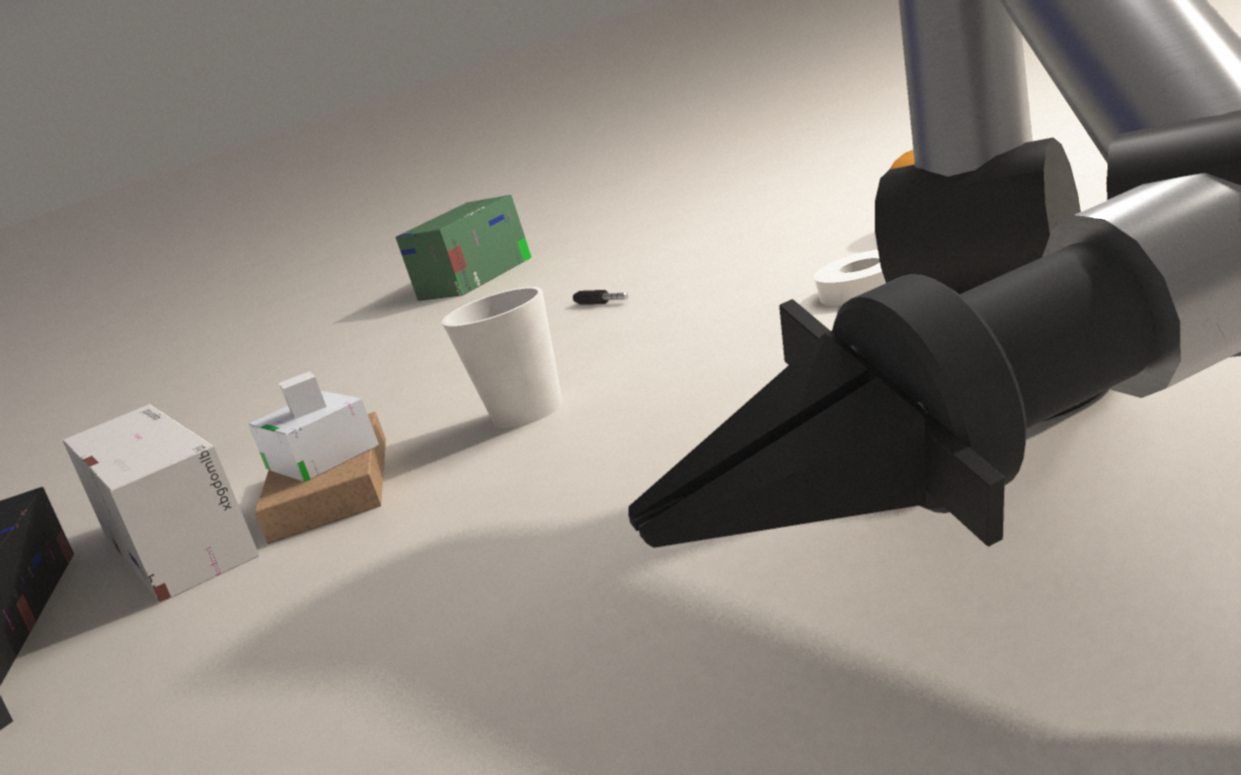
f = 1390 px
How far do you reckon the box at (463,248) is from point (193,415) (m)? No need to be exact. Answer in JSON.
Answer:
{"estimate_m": 0.33}
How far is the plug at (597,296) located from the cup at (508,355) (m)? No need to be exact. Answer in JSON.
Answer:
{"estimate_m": 0.29}
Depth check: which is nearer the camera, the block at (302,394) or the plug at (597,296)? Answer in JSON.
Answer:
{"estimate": "block"}
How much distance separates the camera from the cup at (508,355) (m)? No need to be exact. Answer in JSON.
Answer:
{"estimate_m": 0.96}
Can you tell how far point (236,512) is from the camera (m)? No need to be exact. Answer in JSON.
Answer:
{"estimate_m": 0.88}
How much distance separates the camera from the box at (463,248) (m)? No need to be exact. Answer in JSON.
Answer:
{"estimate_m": 1.47}
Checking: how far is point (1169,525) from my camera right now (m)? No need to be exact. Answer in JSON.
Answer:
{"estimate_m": 0.58}
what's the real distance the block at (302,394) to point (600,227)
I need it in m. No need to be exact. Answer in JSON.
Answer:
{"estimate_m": 0.71}
